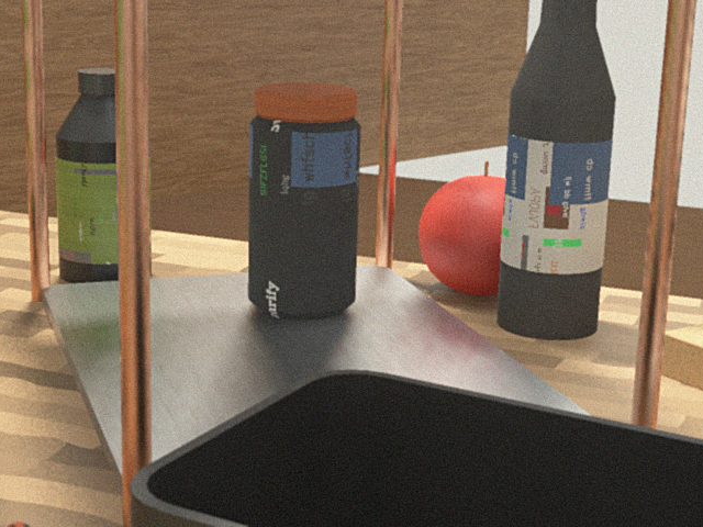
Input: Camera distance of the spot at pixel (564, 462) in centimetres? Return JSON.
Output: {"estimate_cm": 44.8}
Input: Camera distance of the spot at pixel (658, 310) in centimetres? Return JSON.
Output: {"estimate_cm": 56.1}
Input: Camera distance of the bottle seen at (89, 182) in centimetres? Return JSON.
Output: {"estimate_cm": 82.3}
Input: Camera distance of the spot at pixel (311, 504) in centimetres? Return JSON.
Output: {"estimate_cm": 48.3}
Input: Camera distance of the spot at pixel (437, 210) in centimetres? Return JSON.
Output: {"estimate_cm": 82.2}
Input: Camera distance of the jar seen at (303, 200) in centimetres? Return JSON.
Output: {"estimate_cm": 73.2}
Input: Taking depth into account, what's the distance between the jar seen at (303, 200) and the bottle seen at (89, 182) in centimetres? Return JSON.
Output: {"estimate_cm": 16.4}
